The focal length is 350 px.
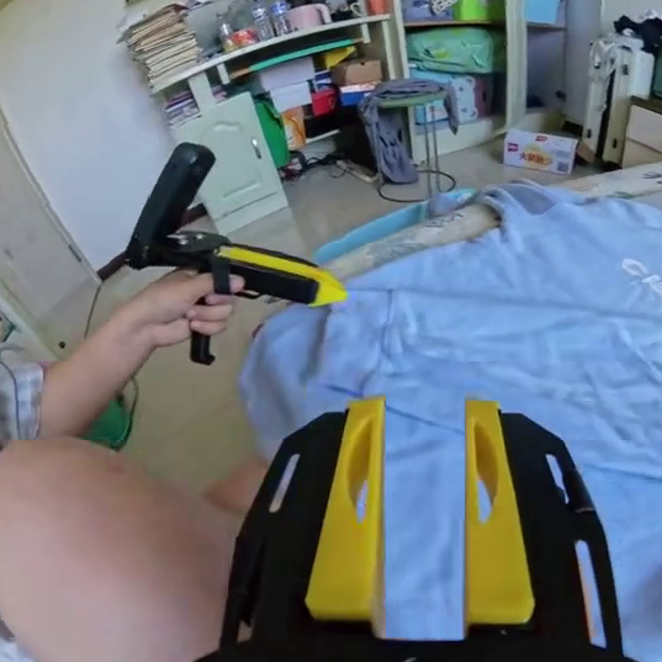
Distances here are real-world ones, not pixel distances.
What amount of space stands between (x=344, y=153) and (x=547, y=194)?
8.743 feet

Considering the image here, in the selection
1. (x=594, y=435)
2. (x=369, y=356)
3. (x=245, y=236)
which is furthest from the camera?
(x=245, y=236)

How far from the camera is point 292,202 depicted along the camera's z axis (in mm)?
2728

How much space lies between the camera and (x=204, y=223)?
2982mm

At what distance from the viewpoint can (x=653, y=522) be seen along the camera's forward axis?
0.200 m

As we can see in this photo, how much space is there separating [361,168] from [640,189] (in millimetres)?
2306

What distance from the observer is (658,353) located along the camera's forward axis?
0.321m

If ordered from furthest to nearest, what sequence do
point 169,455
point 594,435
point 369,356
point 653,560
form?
point 169,455, point 369,356, point 594,435, point 653,560

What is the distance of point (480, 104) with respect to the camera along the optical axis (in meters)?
2.540

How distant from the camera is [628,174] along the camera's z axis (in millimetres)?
792

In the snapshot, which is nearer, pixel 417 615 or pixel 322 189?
pixel 417 615

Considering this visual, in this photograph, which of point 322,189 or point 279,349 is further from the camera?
point 322,189

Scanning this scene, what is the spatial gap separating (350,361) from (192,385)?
64.76 inches

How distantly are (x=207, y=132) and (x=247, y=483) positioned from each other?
2.529 m

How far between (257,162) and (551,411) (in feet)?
8.667

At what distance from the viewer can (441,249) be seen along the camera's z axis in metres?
0.591

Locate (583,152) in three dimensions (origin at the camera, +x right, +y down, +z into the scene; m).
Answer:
(1.707, -1.449, 1.993)

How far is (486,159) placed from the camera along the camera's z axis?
244.1 cm

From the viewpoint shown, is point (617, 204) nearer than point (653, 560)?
No

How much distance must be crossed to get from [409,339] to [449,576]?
11.38 inches

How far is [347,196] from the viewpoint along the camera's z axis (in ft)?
8.271

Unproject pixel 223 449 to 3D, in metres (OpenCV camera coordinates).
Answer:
(-0.509, 0.508, 1.528)

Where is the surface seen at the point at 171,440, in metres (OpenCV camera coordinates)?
(-0.842, 0.510, 1.690)
